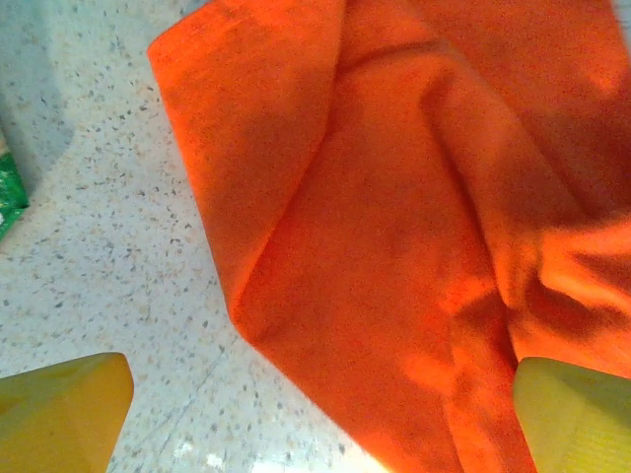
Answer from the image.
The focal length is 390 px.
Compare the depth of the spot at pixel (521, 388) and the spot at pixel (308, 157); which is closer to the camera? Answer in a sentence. The nearer to the camera, of the spot at pixel (521, 388) and the spot at pixel (308, 157), is the spot at pixel (521, 388).
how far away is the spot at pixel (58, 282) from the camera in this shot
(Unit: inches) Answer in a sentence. From the lens, the spot at pixel (58, 282) is about 8.0 inches away.
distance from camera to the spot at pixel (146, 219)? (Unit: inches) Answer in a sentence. The camera is separated from the spot at pixel (146, 219) by 8.0 inches.
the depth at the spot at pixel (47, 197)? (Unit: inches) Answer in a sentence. Along the camera's viewing axis, the spot at pixel (47, 197) is 8.1 inches out.
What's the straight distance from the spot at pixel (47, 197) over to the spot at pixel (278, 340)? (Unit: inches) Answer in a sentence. A straight line from the spot at pixel (47, 197) to the spot at pixel (278, 340) would be 5.8 inches long.
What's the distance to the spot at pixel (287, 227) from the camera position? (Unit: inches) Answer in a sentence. The spot at pixel (287, 227) sits 7.7 inches from the camera.
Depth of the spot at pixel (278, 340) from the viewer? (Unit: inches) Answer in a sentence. The camera sees the spot at pixel (278, 340) at a depth of 7.6 inches.
